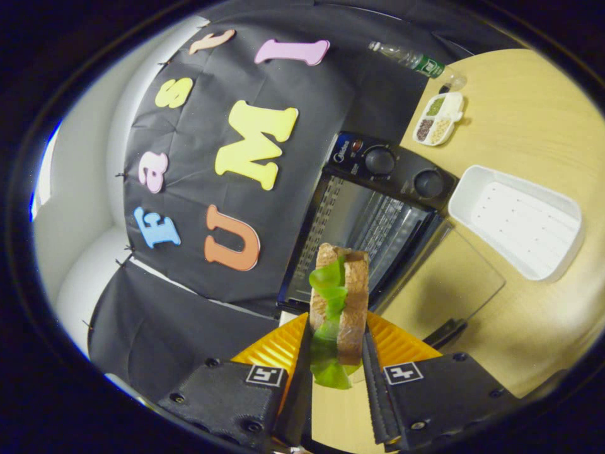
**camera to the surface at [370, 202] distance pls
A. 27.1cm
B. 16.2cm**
A

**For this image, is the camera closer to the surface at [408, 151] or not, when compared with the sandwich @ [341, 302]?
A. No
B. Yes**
A

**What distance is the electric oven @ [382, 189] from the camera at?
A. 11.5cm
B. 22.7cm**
B

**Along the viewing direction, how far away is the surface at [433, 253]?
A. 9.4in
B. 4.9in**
A

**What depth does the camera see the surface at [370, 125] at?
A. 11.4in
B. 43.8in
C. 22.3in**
C

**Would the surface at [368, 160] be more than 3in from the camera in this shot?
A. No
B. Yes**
B

